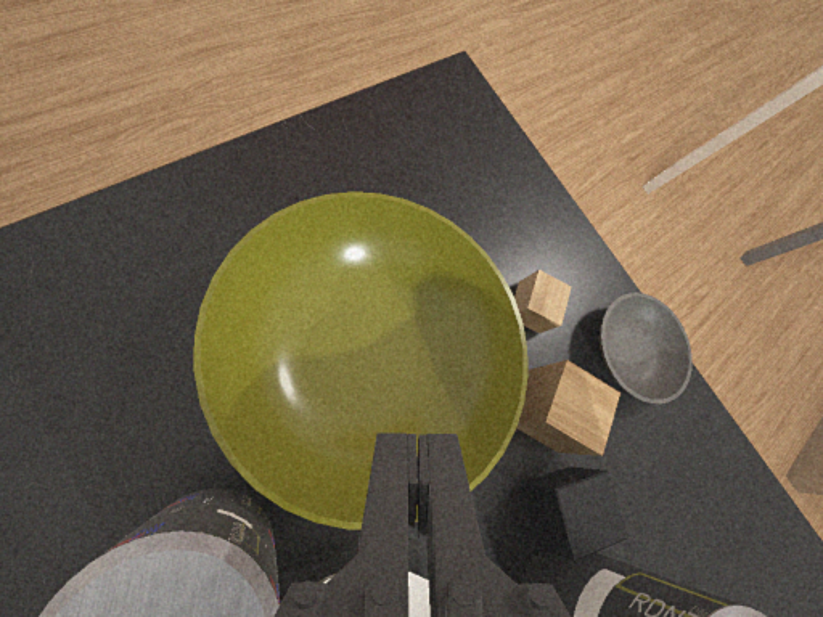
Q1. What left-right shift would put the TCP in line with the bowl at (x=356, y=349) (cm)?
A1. left: 3.5

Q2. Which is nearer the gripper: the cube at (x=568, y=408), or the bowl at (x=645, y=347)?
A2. cube

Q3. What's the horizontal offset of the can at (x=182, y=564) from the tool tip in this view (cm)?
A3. left: 6.6

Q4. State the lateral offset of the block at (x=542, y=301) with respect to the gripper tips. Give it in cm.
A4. right: 9.1

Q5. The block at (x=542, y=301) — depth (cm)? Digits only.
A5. 30.3

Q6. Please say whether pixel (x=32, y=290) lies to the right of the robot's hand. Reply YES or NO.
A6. NO

